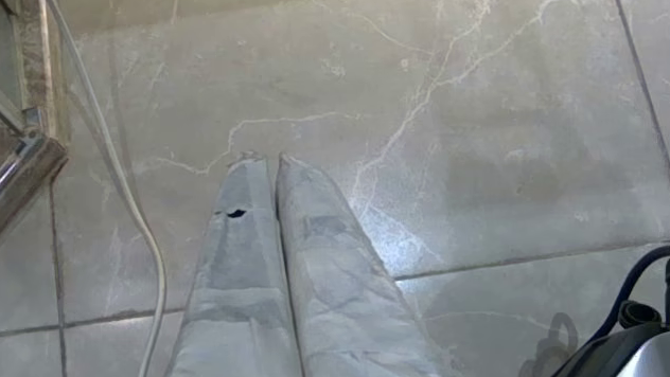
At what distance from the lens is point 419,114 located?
27.23 inches

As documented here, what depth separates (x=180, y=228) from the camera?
2.075 feet

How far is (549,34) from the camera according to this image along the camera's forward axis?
0.728 m

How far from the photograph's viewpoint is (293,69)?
0.693 meters

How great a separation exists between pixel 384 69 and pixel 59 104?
32.3 cm

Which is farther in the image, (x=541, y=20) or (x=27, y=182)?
(x=541, y=20)

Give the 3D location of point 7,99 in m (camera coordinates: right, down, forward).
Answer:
(-0.292, -0.080, 0.571)

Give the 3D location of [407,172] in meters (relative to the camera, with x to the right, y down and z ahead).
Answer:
(0.062, -0.013, 0.673)

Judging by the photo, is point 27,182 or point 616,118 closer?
point 27,182

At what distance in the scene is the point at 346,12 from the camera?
716mm

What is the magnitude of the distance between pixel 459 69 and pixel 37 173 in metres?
0.421

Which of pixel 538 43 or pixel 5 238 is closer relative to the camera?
pixel 5 238

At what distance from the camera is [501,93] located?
2.315ft

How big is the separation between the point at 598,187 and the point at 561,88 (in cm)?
10.2

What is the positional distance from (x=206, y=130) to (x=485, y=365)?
13.15 inches

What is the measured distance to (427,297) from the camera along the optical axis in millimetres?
639

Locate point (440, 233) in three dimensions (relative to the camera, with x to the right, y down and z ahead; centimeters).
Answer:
(9.1, 4.4, 65.9)

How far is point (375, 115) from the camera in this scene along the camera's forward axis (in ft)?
2.253

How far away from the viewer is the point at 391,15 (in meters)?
0.719

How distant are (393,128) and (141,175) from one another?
9.77 inches

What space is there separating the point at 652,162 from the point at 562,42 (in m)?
0.141
